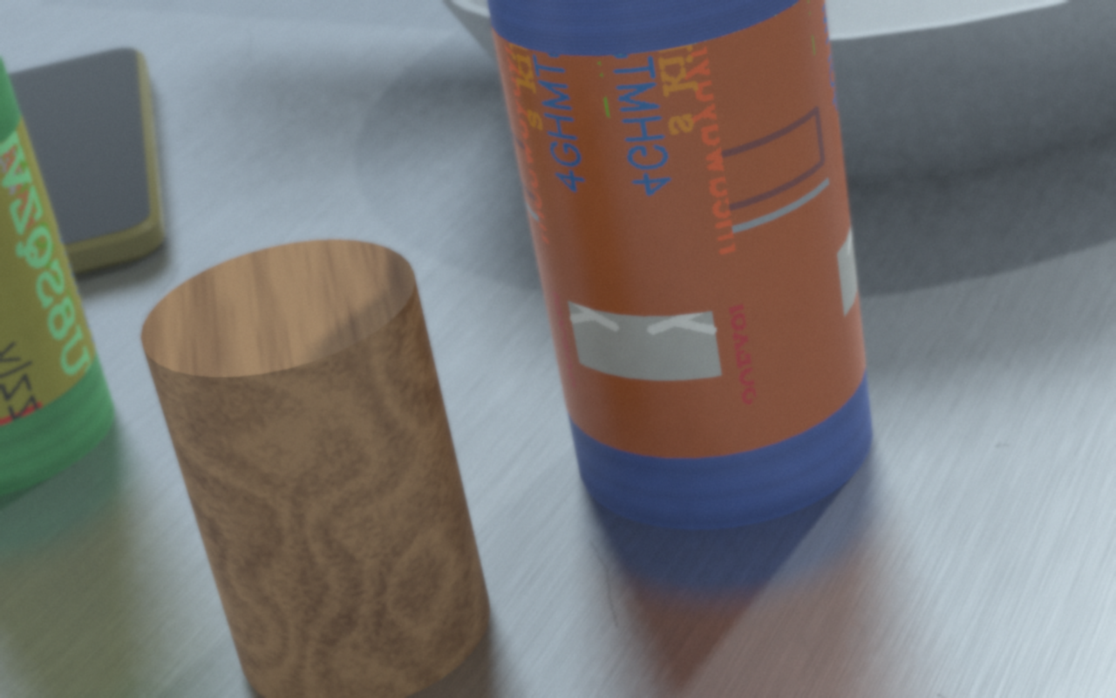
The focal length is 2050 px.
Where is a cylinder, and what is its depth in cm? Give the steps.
Location: (321, 468)
Edge pixels: (191, 505), (453, 445)
Size in pixels = √((453 − 191)² + (505 − 445)²) = 269 px
Real size ≈ 4.2 cm
Distance = focal length × real size ÷ size in pixels = 2050 × 4.2 ÷ 269 = 32.0 cm
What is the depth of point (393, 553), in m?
0.32
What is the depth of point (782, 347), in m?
0.34
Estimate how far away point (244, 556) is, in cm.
32.0
